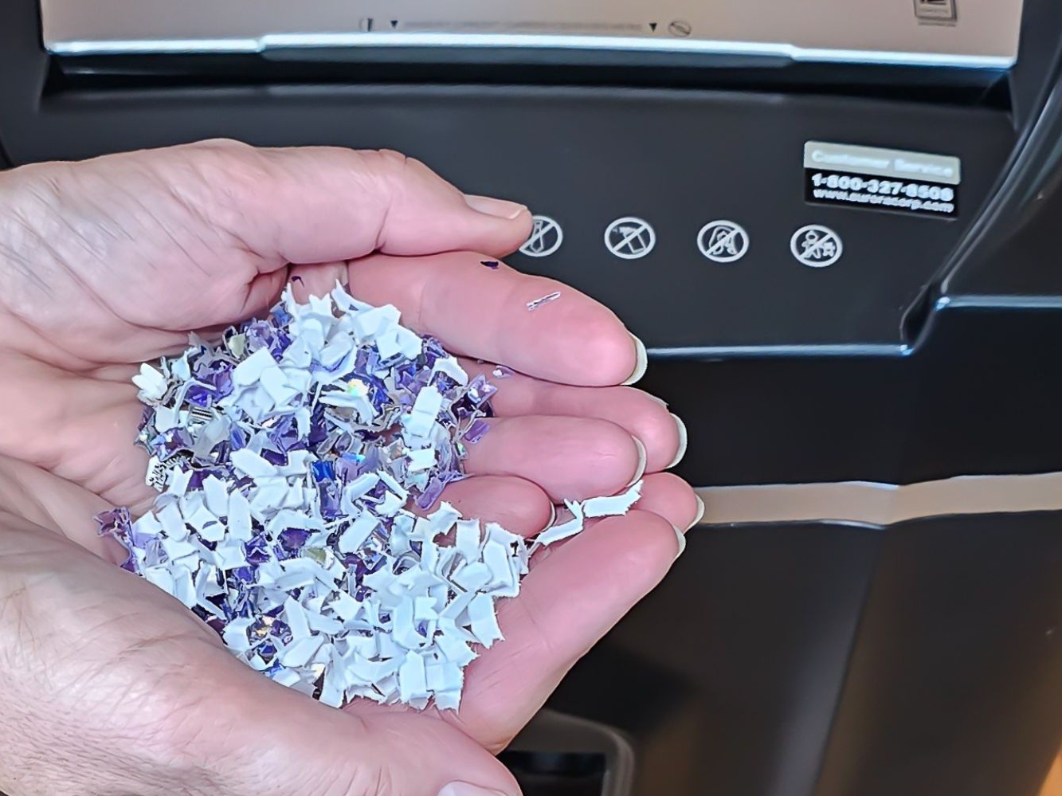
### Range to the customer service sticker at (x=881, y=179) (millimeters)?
481 mm

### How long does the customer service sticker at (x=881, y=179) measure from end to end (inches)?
1.7 in

